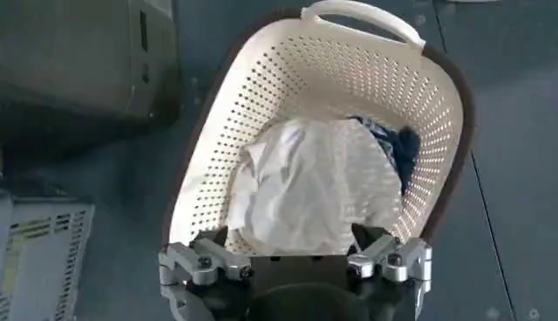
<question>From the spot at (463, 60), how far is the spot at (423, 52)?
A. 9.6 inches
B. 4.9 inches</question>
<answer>A. 9.6 inches</answer>
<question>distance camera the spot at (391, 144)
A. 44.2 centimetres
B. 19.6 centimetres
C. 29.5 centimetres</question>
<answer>A. 44.2 centimetres</answer>
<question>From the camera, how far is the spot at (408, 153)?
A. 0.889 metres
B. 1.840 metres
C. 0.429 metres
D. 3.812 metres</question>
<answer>C. 0.429 metres</answer>
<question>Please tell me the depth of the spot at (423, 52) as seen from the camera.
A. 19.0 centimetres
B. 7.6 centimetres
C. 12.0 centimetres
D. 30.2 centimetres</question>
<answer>D. 30.2 centimetres</answer>
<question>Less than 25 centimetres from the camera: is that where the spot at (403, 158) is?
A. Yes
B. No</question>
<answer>B. No</answer>
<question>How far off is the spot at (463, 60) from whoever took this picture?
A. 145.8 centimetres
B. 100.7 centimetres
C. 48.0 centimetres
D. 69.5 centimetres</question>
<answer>C. 48.0 centimetres</answer>
